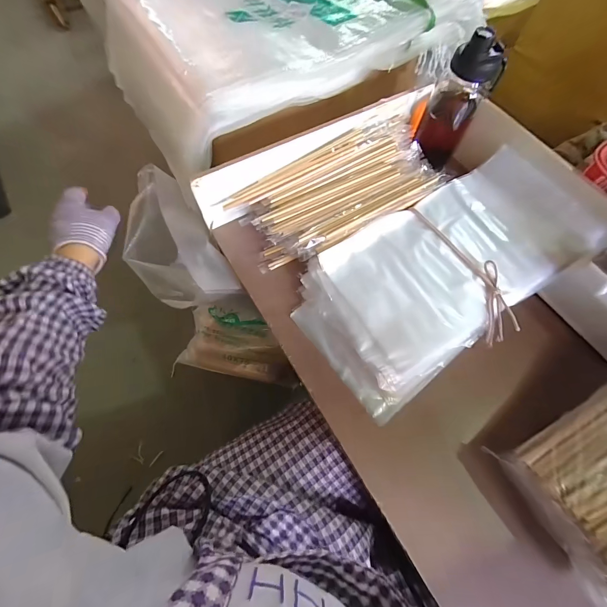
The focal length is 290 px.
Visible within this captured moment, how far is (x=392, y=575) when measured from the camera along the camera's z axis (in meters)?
0.38

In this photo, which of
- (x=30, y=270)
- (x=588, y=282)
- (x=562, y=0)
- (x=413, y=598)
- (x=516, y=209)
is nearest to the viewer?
(x=30, y=270)

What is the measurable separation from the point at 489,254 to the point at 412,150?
22.2 centimetres

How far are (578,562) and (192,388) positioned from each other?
86.5 centimetres

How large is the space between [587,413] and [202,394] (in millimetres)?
858

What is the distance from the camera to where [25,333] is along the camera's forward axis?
10.77 inches

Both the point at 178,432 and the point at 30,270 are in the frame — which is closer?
the point at 30,270

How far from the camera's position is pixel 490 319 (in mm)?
404

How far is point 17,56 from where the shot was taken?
5.806 ft

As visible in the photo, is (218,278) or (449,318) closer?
(449,318)

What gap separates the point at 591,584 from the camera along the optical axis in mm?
301

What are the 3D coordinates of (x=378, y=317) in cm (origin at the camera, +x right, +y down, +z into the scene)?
(10.4, 2.0, 39.5)

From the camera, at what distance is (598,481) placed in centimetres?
29.1

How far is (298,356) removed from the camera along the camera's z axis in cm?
41.9

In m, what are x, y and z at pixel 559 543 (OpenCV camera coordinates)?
(0.286, 0.267, 0.319)

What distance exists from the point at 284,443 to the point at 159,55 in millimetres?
654

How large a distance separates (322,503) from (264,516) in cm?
8.2

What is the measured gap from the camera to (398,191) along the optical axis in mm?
459

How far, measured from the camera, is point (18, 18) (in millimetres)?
1698

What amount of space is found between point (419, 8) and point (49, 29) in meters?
2.47

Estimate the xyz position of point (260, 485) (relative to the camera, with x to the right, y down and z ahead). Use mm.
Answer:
(-55, 235, 368)

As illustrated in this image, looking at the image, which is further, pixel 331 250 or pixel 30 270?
pixel 331 250

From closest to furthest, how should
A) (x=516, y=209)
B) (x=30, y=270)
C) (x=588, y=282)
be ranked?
1. (x=30, y=270)
2. (x=588, y=282)
3. (x=516, y=209)
